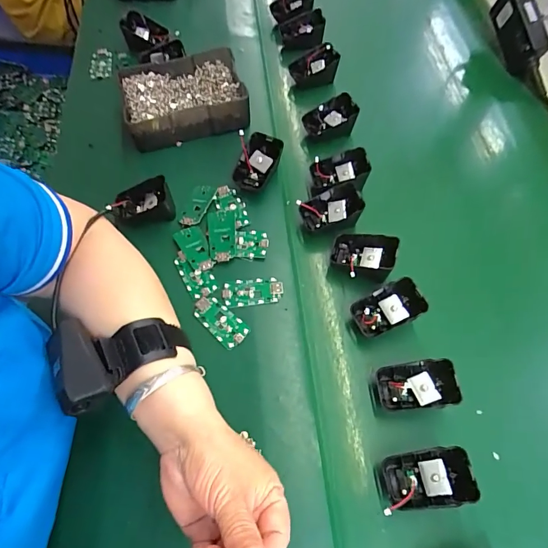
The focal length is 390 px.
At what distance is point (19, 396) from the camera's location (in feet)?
0.807

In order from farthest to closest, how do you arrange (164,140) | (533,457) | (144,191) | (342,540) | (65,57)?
(65,57), (164,140), (144,191), (533,457), (342,540)

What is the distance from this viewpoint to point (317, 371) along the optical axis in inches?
15.04

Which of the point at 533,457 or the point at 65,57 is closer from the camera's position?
the point at 533,457

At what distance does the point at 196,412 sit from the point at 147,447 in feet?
0.364

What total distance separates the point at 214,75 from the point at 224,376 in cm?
42.9

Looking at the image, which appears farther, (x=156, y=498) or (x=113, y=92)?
(x=113, y=92)

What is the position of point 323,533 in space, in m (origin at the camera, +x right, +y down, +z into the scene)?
(0.041, 0.220, 0.308)

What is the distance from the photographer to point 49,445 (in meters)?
0.275

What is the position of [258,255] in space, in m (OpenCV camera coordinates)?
(-0.019, -0.017, 0.443)

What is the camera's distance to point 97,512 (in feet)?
1.019

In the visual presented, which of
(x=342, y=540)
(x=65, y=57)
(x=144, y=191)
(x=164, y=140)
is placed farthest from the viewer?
(x=65, y=57)

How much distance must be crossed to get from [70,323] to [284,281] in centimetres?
22.3

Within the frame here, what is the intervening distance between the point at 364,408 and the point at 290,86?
18.73 inches

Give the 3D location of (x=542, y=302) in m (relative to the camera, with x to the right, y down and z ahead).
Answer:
(0.442, 0.053, 0.659)

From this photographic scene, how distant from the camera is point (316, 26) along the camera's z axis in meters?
0.629

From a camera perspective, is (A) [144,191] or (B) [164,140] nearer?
(A) [144,191]

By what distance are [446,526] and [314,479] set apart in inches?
4.70

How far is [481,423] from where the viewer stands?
1.197 ft

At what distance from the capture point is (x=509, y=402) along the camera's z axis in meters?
0.376

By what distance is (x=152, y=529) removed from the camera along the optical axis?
1.022ft

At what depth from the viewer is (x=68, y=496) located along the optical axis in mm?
310

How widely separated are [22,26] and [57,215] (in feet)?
3.373
